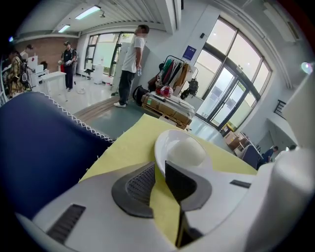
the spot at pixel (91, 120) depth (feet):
3.3
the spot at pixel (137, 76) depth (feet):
7.4
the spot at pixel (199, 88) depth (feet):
8.0
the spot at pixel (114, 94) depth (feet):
7.5
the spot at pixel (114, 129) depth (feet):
3.4
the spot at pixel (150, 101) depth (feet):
5.4
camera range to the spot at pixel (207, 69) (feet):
6.7
